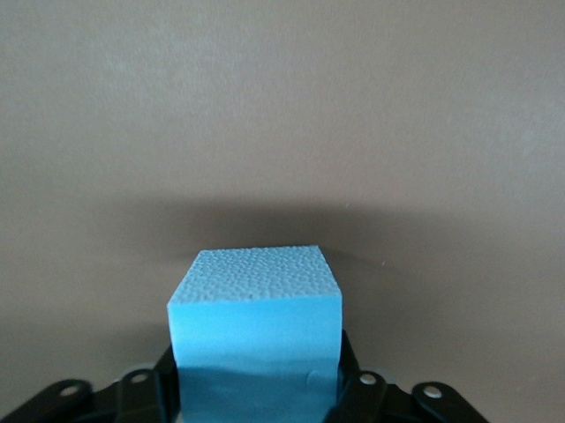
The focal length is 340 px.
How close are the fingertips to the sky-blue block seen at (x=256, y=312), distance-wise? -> About 2.1 inches
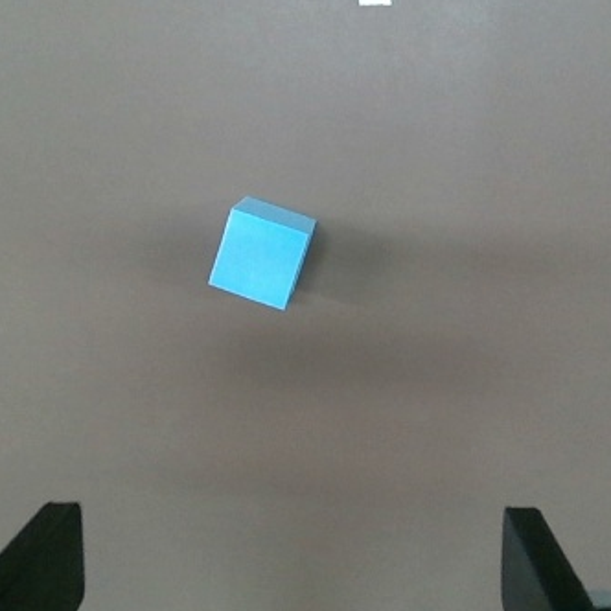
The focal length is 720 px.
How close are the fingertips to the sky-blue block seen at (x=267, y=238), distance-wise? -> About 14.0 inches
